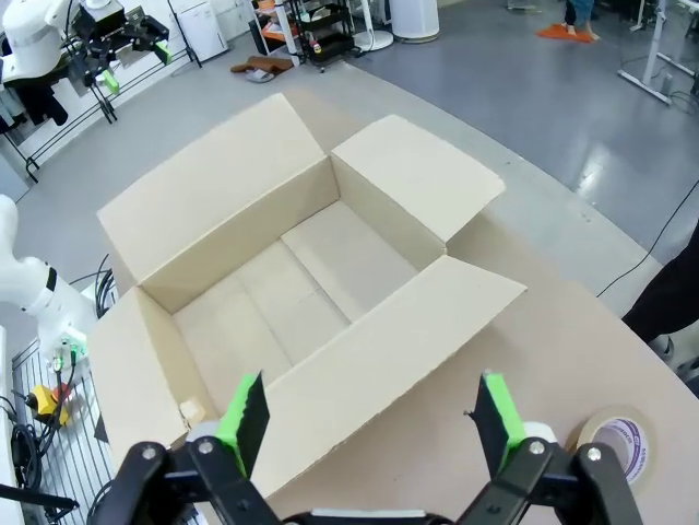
which farther the point at (x=125, y=69) vs the point at (x=279, y=292) = point at (x=125, y=69)
depth of the point at (x=590, y=128) (centimetres) = 187
dist the point at (x=205, y=111) to the point at (x=125, y=69) (centimetres) = 141
depth reading for the point at (x=414, y=128) (centimetres) = 55
depth at the point at (x=433, y=165) (centimetres) = 50
measured distance the point at (x=279, y=292) to the point at (x=433, y=165) (centimetres) = 29
the point at (x=448, y=114) depth (centimetres) = 211
